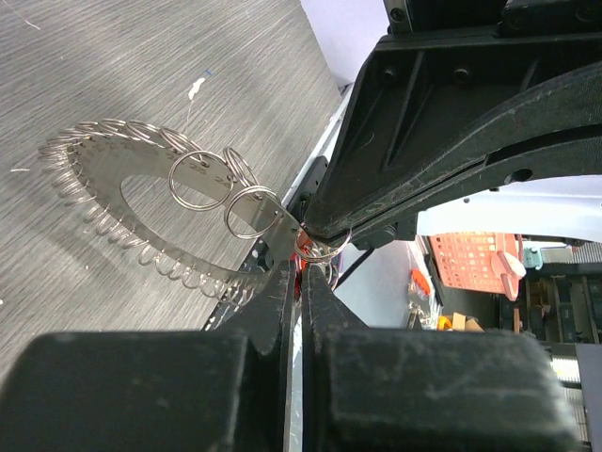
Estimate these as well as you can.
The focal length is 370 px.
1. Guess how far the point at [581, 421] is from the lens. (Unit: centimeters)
305.1 centimeters.
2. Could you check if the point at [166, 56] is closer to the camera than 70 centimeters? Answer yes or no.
Yes.
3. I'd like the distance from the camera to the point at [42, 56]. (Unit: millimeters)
234 millimeters.
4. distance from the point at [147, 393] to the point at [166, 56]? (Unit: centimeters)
34.3 centimeters.
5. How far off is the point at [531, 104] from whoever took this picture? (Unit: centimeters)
11.0 centimeters.
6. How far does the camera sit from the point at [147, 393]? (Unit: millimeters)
31 millimeters.
